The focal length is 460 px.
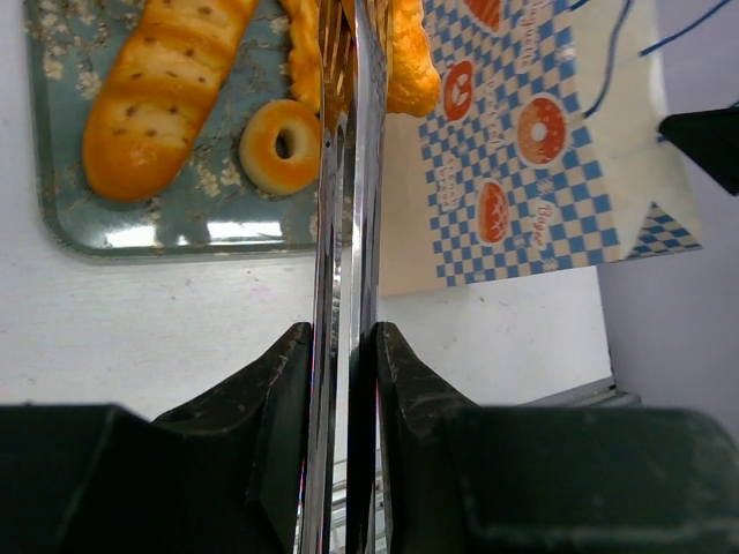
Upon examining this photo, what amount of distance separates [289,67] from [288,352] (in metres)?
0.453

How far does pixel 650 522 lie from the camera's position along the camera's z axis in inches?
1.14

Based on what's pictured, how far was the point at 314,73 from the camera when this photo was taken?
1.556 ft

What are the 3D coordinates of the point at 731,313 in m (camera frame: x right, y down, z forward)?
(0.534, 0.046, 0.646)

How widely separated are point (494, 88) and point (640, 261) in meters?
0.539

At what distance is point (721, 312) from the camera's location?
25.79 inches

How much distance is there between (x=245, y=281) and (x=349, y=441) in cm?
35.0

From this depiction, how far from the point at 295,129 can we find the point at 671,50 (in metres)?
0.620

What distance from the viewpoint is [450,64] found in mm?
408

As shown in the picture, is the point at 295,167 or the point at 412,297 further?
the point at 412,297

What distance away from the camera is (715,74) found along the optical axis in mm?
639

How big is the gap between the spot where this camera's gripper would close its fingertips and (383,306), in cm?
38.3

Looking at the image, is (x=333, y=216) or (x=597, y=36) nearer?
(x=333, y=216)

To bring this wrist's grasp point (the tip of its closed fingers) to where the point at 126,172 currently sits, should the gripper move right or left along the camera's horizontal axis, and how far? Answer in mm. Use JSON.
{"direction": "left", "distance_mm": 182}

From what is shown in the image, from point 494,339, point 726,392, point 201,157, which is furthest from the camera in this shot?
point 726,392

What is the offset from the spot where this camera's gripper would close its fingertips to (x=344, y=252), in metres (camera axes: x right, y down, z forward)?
(0.000, -0.026, 0.000)

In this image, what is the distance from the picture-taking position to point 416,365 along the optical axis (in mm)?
103

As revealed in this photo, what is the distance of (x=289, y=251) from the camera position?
0.473 m

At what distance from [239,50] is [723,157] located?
1.433ft

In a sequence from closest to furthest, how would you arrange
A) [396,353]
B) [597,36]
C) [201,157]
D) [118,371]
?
[396,353] → [597,36] → [118,371] → [201,157]

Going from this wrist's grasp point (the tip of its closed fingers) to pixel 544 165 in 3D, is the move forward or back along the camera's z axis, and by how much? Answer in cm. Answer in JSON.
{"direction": "forward", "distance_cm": 17.9}

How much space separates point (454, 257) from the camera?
423mm

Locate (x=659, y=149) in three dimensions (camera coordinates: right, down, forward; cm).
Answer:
(24.5, -10.8, 36.7)

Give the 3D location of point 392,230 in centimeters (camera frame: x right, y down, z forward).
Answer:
(3.4, -5.5, 49.3)

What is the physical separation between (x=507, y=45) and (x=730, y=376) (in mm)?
617

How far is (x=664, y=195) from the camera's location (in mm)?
345

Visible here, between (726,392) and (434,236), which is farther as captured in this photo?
(726,392)
